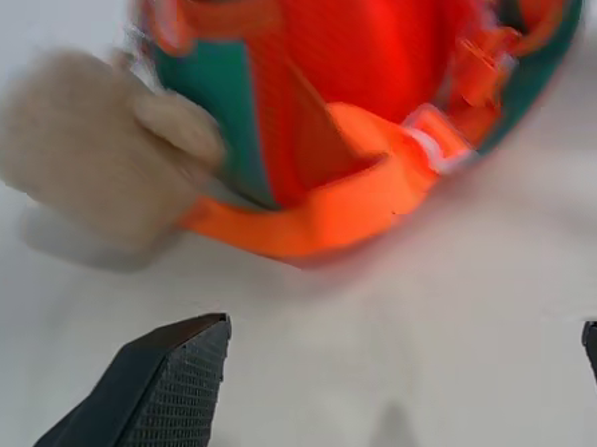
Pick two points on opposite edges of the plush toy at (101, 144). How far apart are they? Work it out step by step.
Physical size ≈ 6.0 cm
Edges: (52, 211), (145, 86)
Size in pixels = √((145 - 52)² + (211 - 86)²) = 156 px
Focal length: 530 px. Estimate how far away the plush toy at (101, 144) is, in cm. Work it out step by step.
Distance from the camera = focal length × physical size / size in pixels = 530 × 6.0 / 156 = 20.4 cm
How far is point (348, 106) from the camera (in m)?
0.205
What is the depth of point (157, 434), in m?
0.070
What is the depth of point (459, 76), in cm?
22.8
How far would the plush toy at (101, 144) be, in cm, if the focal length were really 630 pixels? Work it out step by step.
Distance from the camera = focal length × physical size / size in pixels = 630 × 6.0 / 156 = 24.2 cm
